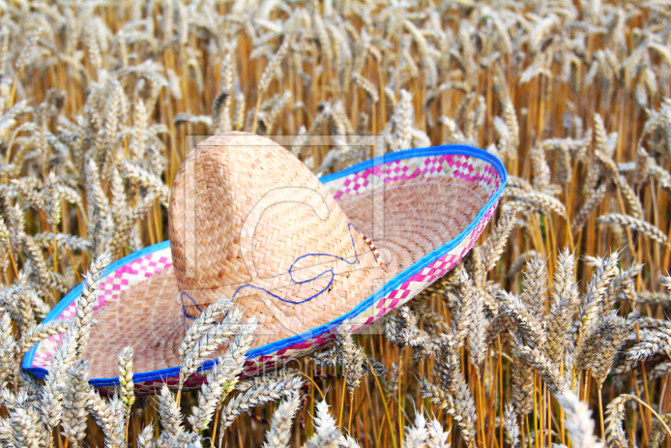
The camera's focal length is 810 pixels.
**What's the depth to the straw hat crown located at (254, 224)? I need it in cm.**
76.7 cm

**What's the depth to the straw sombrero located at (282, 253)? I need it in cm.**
77.0 cm

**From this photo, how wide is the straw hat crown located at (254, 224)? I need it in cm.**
18.2 cm

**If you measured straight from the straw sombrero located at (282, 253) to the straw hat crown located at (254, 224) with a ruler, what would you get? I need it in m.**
0.038 m

